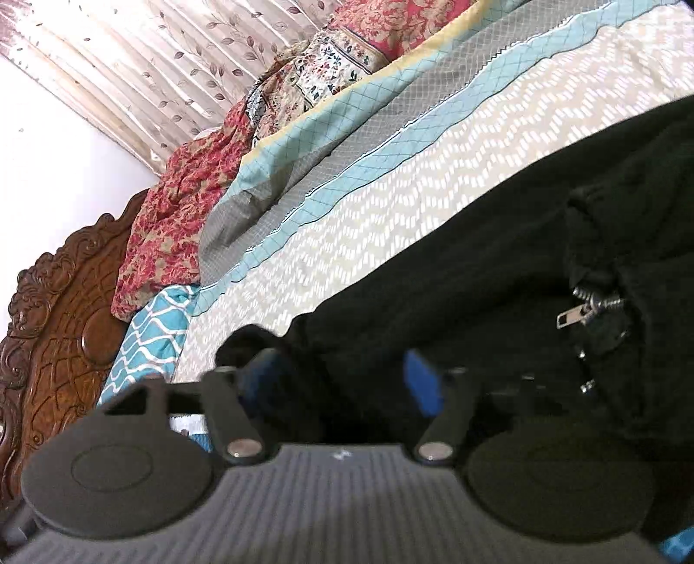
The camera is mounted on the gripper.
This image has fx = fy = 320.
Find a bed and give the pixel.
(434, 174)
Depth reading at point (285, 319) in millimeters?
Roughly 403 millimetres.
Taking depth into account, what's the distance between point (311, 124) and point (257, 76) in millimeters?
My estimate is 798 millimetres.
